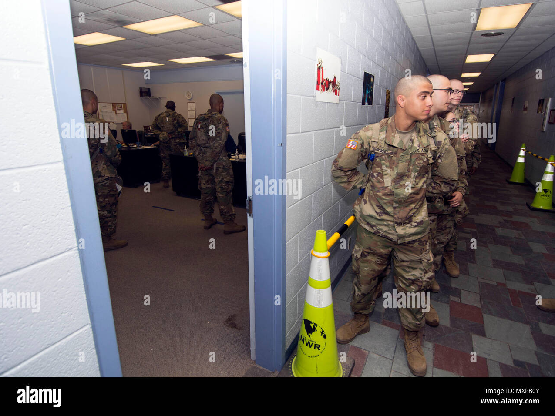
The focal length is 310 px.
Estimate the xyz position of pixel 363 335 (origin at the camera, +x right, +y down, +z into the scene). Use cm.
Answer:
(58, 87, 212)

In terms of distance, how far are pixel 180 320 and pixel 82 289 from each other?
5.18 feet

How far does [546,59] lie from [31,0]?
854 cm

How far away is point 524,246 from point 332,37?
10.6ft

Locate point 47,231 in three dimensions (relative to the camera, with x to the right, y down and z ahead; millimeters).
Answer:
(-555, 56, 756)

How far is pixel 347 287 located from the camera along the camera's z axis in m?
2.74

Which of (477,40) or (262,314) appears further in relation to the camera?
(477,40)

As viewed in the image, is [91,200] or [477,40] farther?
[477,40]

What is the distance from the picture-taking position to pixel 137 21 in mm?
4407

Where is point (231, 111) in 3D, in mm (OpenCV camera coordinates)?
(-1235, -2608, 8472)

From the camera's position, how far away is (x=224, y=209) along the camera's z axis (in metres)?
4.01

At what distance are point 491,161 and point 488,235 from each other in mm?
7565

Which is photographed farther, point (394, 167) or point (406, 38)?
point (406, 38)

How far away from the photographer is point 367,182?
6.32 feet

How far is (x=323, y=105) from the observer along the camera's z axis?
194cm

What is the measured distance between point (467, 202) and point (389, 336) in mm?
4050

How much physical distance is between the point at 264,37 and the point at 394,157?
922mm

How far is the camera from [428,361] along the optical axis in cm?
189

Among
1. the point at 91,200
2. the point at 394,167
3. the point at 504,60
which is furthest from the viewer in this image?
the point at 504,60

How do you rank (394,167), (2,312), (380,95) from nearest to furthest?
(2,312) < (394,167) < (380,95)

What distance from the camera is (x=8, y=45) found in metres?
0.64

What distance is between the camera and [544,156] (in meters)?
5.77

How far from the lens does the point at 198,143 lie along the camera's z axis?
399 cm
